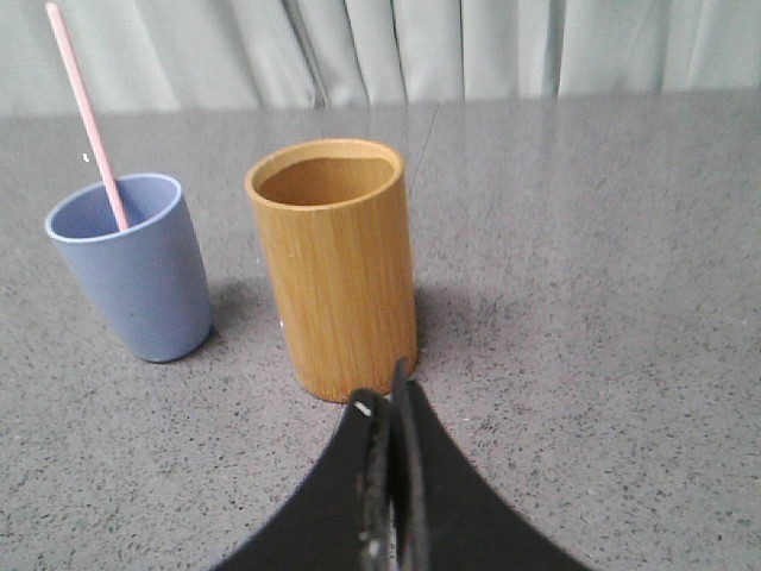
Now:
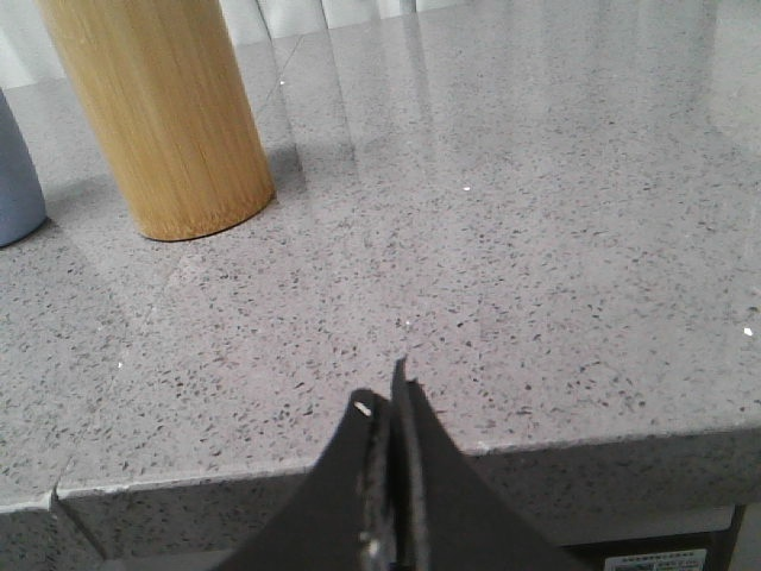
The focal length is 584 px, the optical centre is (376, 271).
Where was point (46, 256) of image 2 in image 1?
[214, 385]
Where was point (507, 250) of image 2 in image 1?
[650, 519]
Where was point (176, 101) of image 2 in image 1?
[358, 307]
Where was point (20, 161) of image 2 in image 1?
[200, 289]
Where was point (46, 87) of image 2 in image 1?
[194, 122]
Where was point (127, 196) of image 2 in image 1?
[294, 356]
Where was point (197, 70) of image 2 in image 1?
[382, 282]
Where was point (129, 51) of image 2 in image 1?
[328, 270]
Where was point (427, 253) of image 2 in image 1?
[570, 498]
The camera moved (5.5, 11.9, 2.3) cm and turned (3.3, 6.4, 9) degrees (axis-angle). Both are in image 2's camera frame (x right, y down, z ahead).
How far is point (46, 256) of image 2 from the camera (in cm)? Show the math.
Match in image 1: (214, 385)
Lens distortion: small
With the camera's turn undone = (214, 385) rotated by (-3.3, -6.4, -9) degrees = (162, 456)
Parallax in y = 456 - 256 = 200 px
Pixels from centre = 456 - 271 = 185 px
Depth = (focal length * move down - pixels from centre * move ahead) / parallax = (584 * 11.9 - 185 * 2.3) / 200 = (6949.6 - 425.5) / 200 = 6524.1 / 200 = 32.6 cm
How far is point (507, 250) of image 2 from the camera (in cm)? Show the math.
Match in image 1: (650, 519)
Lens distortion: small
With the camera's turn undone = (650, 519) rotated by (-3.3, -6.4, -9) degrees = (616, 506)
Parallax in y = 506 - 250 = 256 px
Pixels from centre = 506 - 271 = 235 px
Depth = (focal length * move down - pixels from centre * move ahead) / parallax = (584 * 11.9 - 235 * 2.3) / 256 = (6949.6 - 540.5) / 256 = 6409.1 / 256 = 25.0 cm
